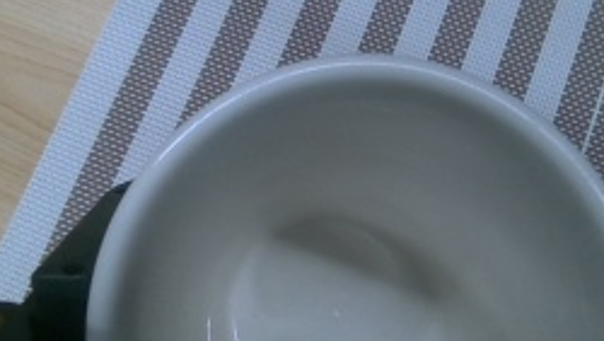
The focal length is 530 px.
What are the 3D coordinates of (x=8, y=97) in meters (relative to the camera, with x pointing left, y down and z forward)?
(0.097, -0.024, 0.171)

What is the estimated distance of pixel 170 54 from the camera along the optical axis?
174mm

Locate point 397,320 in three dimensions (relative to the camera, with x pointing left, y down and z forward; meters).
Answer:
(-0.018, 0.028, 0.100)

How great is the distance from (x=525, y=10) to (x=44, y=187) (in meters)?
0.169

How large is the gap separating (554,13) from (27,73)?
178 mm

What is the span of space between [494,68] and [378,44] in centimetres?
3.9

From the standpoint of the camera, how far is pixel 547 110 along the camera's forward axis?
0.172m

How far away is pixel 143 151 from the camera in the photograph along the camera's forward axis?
0.169 m

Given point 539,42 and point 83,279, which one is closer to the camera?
point 83,279

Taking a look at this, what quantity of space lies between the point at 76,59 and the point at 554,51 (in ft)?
0.523

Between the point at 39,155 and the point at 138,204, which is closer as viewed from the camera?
the point at 138,204

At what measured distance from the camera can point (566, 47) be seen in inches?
6.91

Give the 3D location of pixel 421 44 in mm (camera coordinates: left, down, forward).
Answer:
(-40, -42, 175)

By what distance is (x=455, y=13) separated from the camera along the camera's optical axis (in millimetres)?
177

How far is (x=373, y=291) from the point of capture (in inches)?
4.00

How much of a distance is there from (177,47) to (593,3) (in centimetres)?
14.1

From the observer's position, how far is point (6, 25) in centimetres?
17.5

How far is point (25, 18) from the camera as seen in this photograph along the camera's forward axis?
176 mm

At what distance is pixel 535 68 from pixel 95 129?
0.479ft

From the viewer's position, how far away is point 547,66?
6.87 inches
